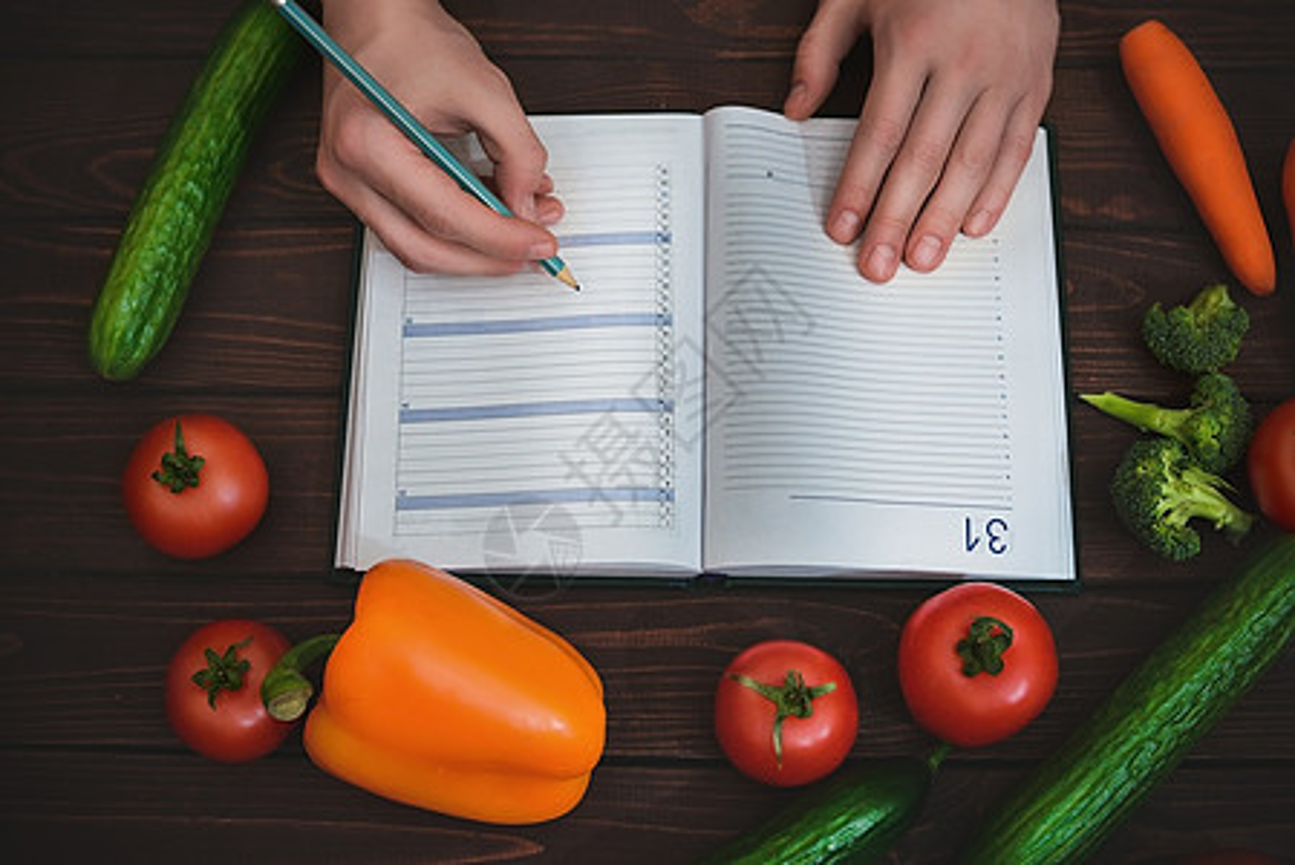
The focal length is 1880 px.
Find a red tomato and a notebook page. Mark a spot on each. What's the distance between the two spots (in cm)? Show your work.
Red tomato: at (979, 681), depth ≈ 72.1 cm
Notebook page: at (875, 382), depth ≈ 77.1 cm
Offset across the image ≈ 12.1 cm
Depth offset = 77.1 − 72.1 = 5.0 cm
Distance = √(offset across the image² + depth offset²) = √(12.1² + 5.0²) = 13.1 cm
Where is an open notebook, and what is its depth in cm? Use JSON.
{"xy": [713, 379], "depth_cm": 77.2}
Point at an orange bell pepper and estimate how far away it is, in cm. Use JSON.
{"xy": [448, 702], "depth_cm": 70.7}
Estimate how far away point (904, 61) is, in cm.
78.5
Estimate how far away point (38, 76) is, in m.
0.84
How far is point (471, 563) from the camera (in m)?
0.76
